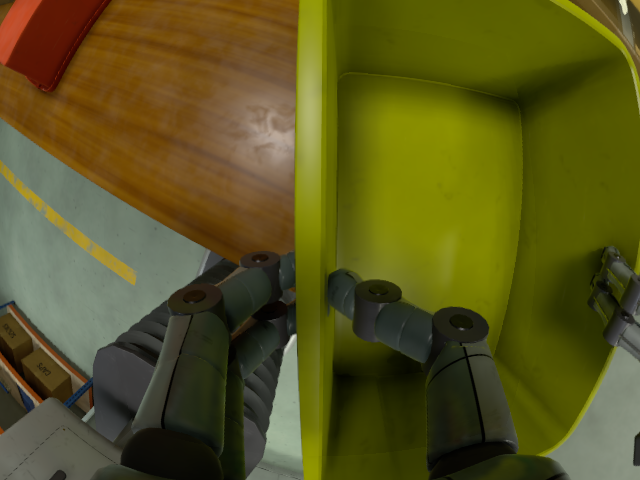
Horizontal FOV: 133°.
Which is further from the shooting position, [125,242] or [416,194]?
[125,242]

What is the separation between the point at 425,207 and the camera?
0.759 feet

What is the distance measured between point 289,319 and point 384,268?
0.148m

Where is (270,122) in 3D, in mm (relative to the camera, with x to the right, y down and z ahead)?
(-67, -158, 343)

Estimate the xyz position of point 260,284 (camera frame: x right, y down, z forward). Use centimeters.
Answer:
(-2.1, 1.5, 9.3)

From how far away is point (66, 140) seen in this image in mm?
338

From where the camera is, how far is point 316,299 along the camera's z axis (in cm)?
9.7

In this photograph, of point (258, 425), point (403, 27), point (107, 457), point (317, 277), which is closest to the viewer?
point (317, 277)

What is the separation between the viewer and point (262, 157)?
0.352 meters

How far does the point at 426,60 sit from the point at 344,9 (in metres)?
0.087

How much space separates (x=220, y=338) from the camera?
0.065m

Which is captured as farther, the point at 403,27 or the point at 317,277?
the point at 403,27

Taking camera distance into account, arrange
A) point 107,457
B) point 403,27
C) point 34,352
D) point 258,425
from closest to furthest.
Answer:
point 403,27
point 107,457
point 258,425
point 34,352

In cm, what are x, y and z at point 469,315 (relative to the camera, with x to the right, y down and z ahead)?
(5.0, 2.5, 8.1)

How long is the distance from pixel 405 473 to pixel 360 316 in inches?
6.54

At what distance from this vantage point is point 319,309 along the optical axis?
0.098m

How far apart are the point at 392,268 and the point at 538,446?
0.225 m

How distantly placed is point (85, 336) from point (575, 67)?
2368 millimetres

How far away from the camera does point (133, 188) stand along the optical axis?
357 mm

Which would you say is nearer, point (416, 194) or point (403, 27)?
point (403, 27)

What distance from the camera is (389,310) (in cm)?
9.1

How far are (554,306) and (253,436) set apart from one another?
41.4 centimetres

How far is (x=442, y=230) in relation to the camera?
0.771ft
